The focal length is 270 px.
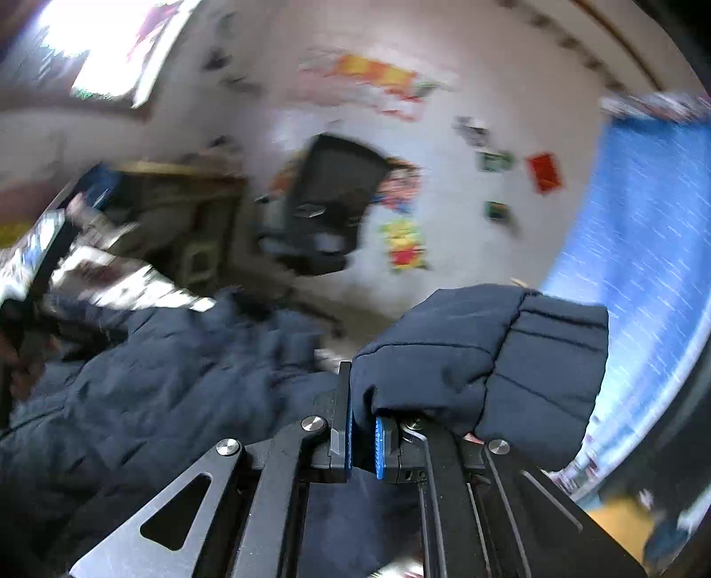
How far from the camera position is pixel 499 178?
1725 millimetres

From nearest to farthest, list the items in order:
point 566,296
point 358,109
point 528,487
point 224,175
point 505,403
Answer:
point 528,487, point 505,403, point 566,296, point 224,175, point 358,109

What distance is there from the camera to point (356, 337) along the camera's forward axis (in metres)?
1.699

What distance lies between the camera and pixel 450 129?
5.285ft

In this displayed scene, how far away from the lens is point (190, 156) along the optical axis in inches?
51.30

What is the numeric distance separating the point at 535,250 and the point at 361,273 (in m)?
1.467

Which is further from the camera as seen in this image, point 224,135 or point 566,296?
point 224,135

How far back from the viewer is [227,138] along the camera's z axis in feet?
5.255

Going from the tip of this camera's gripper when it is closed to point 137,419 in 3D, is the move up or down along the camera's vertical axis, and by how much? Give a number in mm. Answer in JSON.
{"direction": "down", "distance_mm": 122}

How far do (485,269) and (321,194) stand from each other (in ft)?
4.916

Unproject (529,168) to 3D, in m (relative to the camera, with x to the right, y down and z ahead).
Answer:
(1.361, -1.042, 1.678)

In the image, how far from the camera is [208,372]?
1.258ft

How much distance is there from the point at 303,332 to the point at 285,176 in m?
1.619

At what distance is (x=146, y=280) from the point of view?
22.53 inches

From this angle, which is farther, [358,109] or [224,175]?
[358,109]

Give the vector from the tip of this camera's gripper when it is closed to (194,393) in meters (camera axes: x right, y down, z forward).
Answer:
(-0.242, 0.101, 0.204)

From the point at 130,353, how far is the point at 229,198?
157.0cm

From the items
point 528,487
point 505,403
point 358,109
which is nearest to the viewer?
point 528,487

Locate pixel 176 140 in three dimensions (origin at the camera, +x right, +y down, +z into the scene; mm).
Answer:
(-1118, -980, 1188)

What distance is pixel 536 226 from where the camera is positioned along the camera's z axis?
1.838 m

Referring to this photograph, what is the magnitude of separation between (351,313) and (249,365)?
1571 mm

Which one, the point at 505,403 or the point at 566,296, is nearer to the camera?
the point at 505,403

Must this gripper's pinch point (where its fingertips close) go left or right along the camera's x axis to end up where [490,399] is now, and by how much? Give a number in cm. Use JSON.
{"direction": "right", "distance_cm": 5.9}

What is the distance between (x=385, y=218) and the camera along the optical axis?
186.1 cm

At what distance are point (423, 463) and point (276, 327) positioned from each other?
467 mm

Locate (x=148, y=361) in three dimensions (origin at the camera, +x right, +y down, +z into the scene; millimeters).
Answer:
(-327, 96, 327)

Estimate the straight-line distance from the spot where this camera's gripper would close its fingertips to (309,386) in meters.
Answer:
0.331
